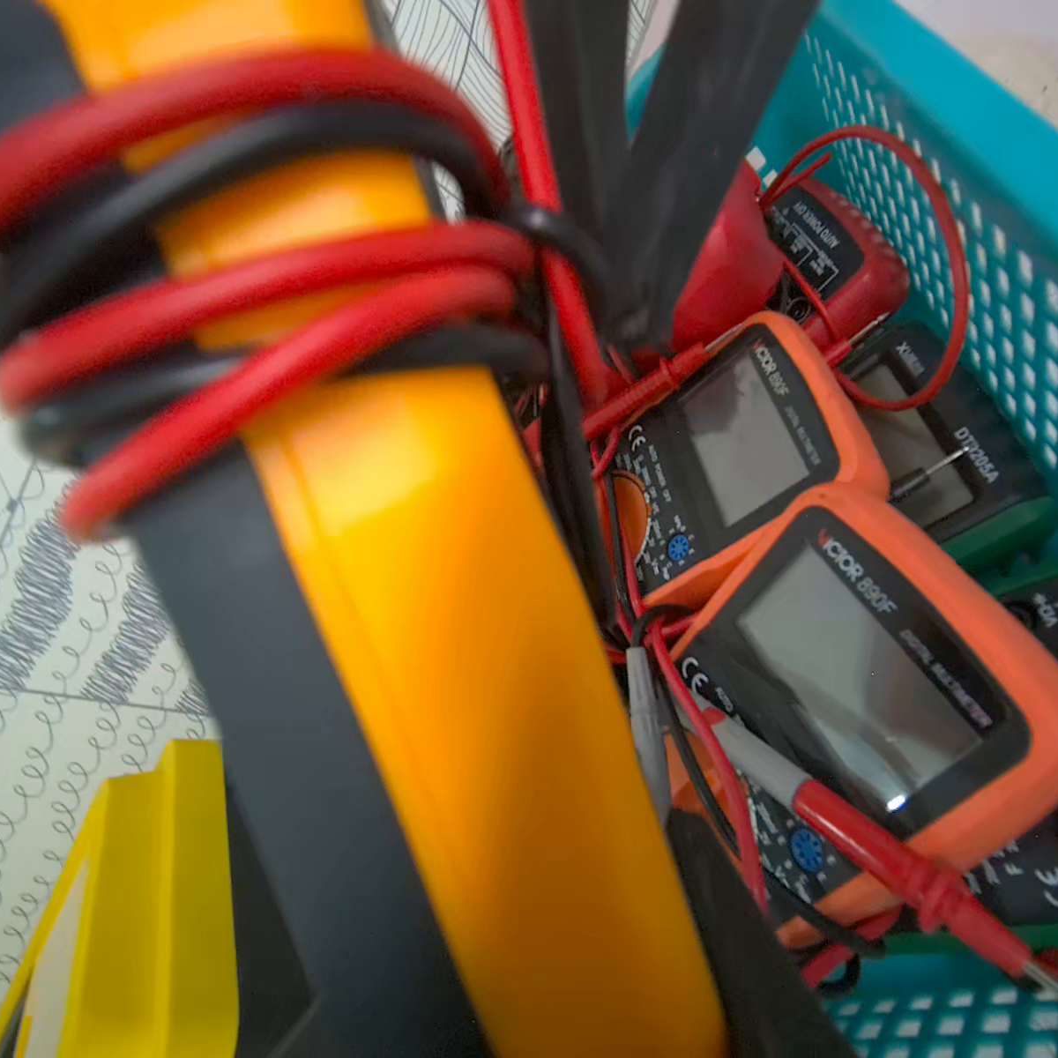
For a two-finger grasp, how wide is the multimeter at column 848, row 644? Somewhere near 56 mm.
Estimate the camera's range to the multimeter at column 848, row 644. Its depth is about 145 mm.
